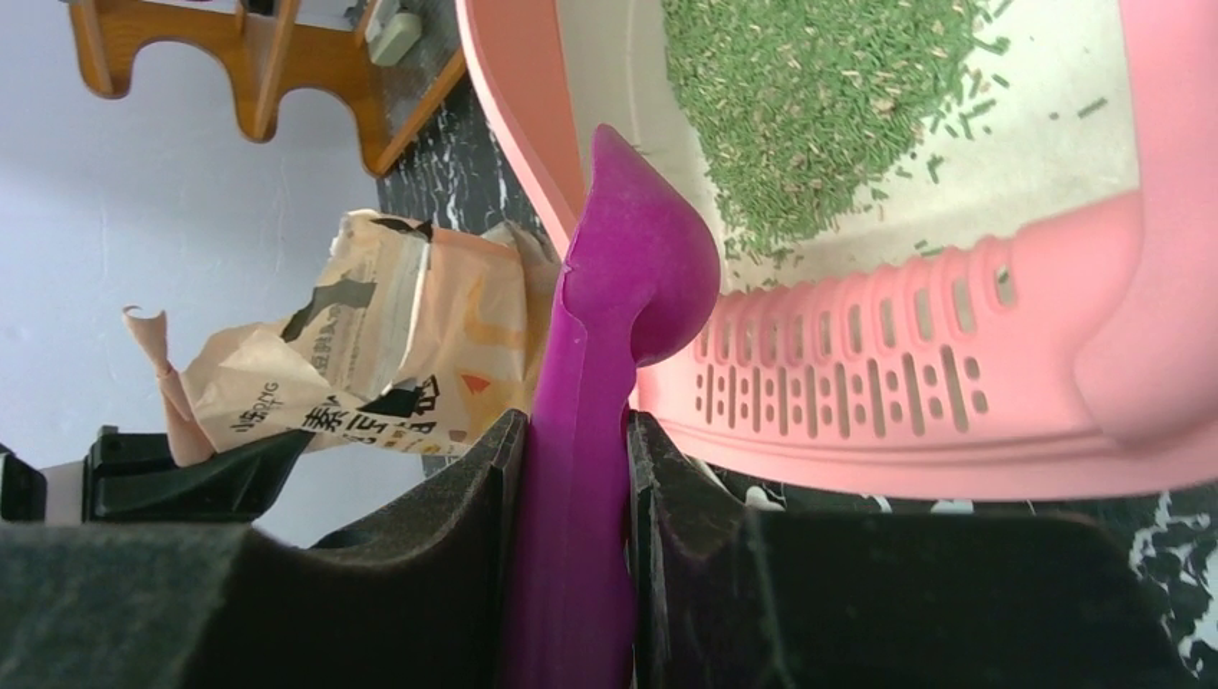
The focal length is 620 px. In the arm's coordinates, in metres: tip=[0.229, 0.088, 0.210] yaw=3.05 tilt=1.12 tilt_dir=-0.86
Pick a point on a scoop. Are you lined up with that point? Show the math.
Scoop: pixel (637, 293)
Where the gripper would land if lowered vertically: (850, 366)
Gap right in the picture ≈ -0.008 m
Gap up in the picture ≈ 0.028 m
Picture right, in the arm's axes = (cos(yaw), sin(yaw)) = (cos(3.05), sin(3.05)) = (-0.996, 0.091)
Picture up, in the arm's axes = (-sin(yaw), cos(yaw)) = (-0.091, -0.996)
Move = gap right × picture right + gap up × picture up = -0.008 × (-0.996, 0.091) + 0.028 × (-0.091, -0.996) = (0.005, -0.029) m
Goal = tip + move = (0.229, 0.088) + (0.005, -0.029) = (0.234, 0.059) m
Distance to move = √(0.005² + (-0.029)²) = 0.029 m
Lined up (within 0.02 m)? 0.029 ≥ 0.02, so no
